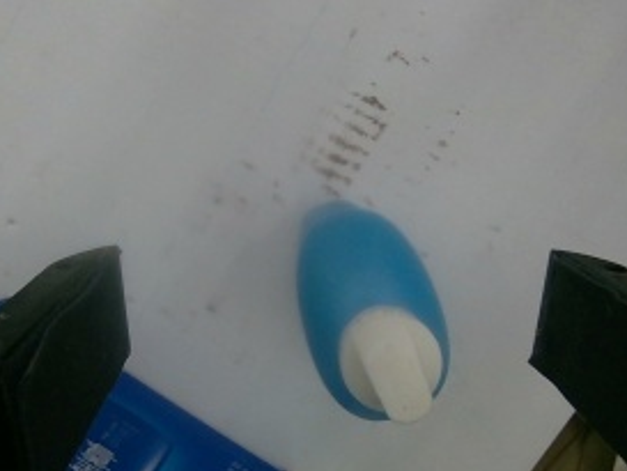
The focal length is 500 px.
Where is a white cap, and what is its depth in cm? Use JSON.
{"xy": [389, 345], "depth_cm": 15.6}
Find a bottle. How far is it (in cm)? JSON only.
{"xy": [373, 320], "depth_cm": 16.5}
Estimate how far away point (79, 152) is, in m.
0.348
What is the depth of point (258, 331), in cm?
35.4
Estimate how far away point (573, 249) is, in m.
0.342
